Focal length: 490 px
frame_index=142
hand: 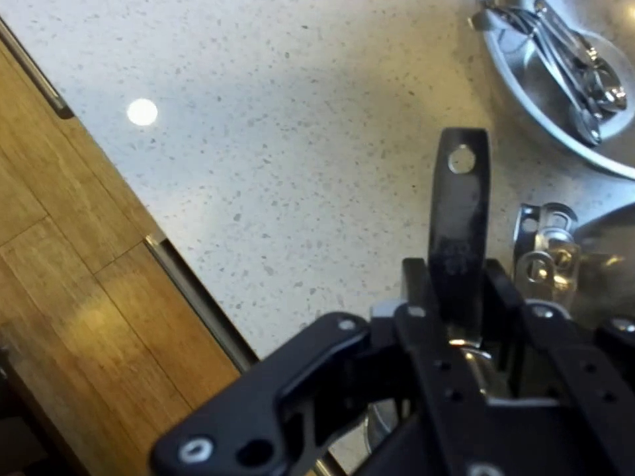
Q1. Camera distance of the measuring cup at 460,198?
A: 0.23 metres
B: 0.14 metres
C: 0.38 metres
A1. B

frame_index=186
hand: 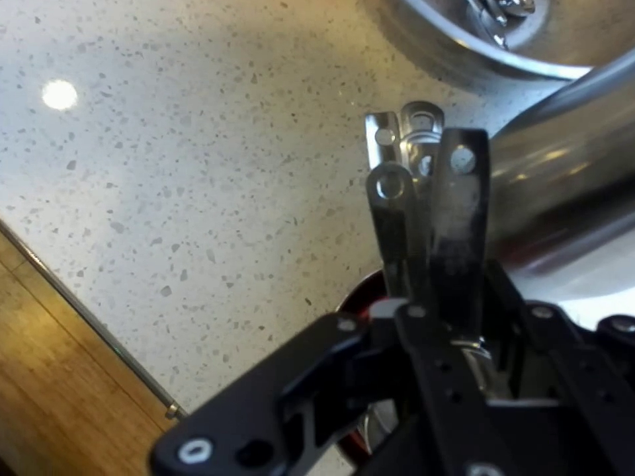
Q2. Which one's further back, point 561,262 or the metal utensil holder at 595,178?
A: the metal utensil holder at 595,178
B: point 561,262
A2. B

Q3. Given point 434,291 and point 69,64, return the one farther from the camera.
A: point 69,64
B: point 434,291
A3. A

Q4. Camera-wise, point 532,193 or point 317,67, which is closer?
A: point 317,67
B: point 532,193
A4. B

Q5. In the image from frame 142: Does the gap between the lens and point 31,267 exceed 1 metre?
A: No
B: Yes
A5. B

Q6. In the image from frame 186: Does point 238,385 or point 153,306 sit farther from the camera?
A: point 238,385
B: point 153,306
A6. B

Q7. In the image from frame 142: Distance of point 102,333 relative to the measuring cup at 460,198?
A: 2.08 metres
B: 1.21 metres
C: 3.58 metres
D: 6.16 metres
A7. B

